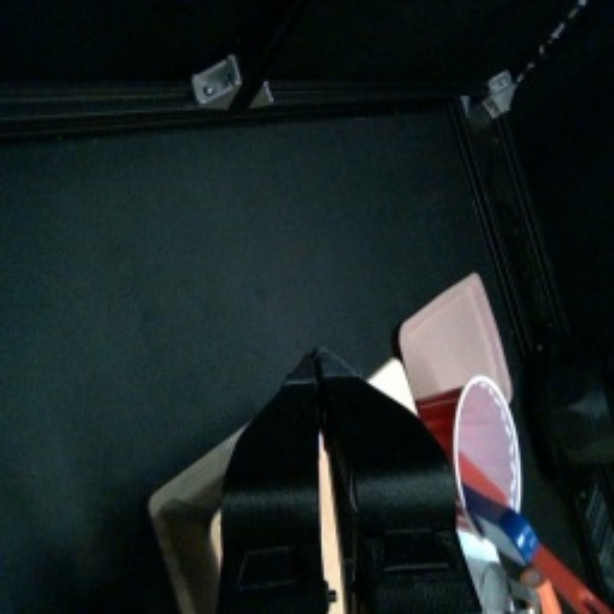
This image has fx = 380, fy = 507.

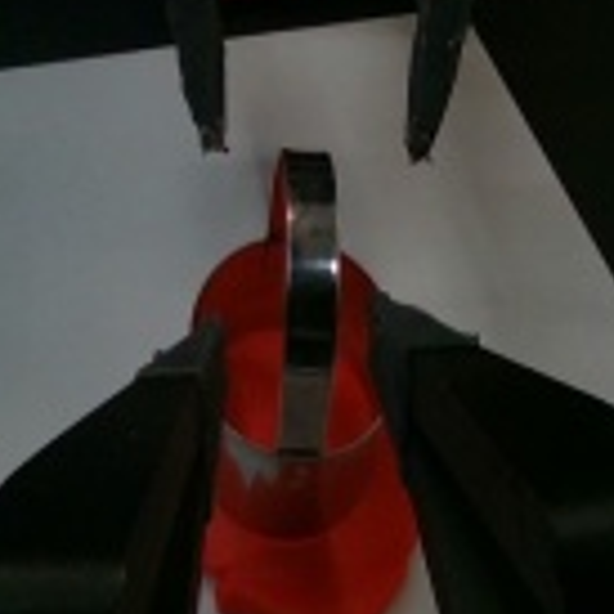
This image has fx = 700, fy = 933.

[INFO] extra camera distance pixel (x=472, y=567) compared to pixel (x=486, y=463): 2 cm
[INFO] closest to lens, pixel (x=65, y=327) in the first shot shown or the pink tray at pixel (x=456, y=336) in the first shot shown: pixel (x=65, y=327) in the first shot shown
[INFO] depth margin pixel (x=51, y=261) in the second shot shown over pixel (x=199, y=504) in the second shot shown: 13 cm
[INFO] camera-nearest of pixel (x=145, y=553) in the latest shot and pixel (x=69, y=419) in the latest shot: pixel (x=145, y=553) in the latest shot
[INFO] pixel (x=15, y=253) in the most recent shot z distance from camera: 25 cm
